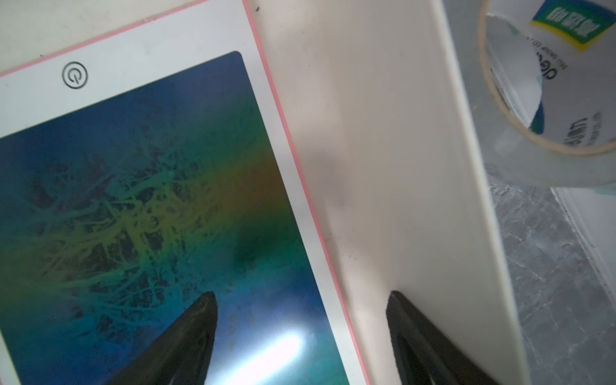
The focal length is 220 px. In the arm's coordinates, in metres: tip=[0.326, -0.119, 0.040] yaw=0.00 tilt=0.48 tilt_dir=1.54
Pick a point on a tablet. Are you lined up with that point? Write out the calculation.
Tablet: at (155, 203)
Spot straight below the gripper: (303, 280)
Offset right in the image ≈ -0.082 m
Offset up in the image ≈ 0.042 m
Image right, in the arm's axes = (cos(yaw), sin(yaw)) = (cos(0.00), sin(0.00)) = (1.000, 0.000)
Image up, in the arm's axes = (-sin(yaw), cos(yaw)) = (0.000, 1.000)
Move = offset right × image right + offset up × image up = -0.082 × (1.000, 0.000) + 0.042 × (0.000, 1.000) = (-0.082, 0.042) m
Target = tip + move = (0.326, -0.119) + (-0.082, 0.042) = (0.244, -0.077) m
Length of the move = √((-0.082)² + 0.042²) = 0.092 m
Lined up (within 0.02 m)? 0.092 ≥ 0.02, so no
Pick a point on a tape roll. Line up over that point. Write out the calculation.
Tape roll: at (525, 158)
Spot straight below the gripper: (303, 280)
Offset right in the image ≈ 0.086 m
Offset up in the image ≈ 0.062 m
Image right, in the arm's axes = (cos(yaw), sin(yaw)) = (cos(0.00), sin(0.00)) = (1.000, 0.000)
Image up, in the arm's axes = (-sin(yaw), cos(yaw)) = (0.000, 1.000)
Move = offset right × image right + offset up × image up = 0.086 × (1.000, 0.000) + 0.062 × (0.000, 1.000) = (0.086, 0.062) m
Target = tip + move = (0.326, -0.119) + (0.086, 0.062) = (0.412, -0.057) m
Length of the move = √(0.086² + 0.062²) = 0.106 m
Lined up before the move (within 0.02 m)? 0.106 ≥ 0.02, so no
